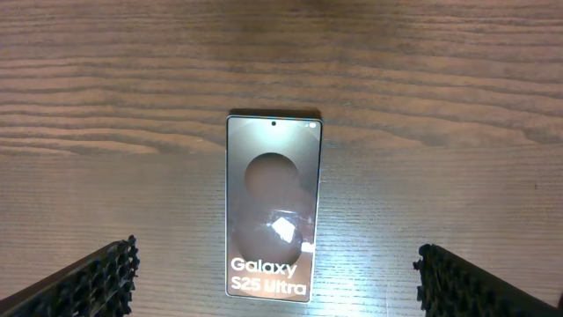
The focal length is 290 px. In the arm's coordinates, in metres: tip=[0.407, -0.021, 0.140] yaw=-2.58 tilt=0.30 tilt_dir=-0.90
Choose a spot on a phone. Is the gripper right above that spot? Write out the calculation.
Phone: pixel (273, 141)
Spot straight below the gripper: (288, 173)
Error right in the picture ≈ -0.012 m
Error up in the picture ≈ 0.025 m
Picture right, in the arm's axes = (cos(yaw), sin(yaw)) = (cos(-2.58), sin(-2.58)) = (-0.846, -0.533)
Picture up, in the arm's axes = (-sin(yaw), cos(yaw)) = (0.533, -0.846)
Move = error right × picture right + error up × picture up = -0.012 × (-0.846, -0.533) + 0.025 × (0.533, -0.846) = (0.023, -0.015) m
Target = tip + move = (0.407, -0.021) + (0.023, -0.015) = (0.430, -0.036) m
Distance to move = √(0.023² + (-0.015)²) = 0.027 m
Lined up (within 0.02 m)? 0.027 ≥ 0.02, so no
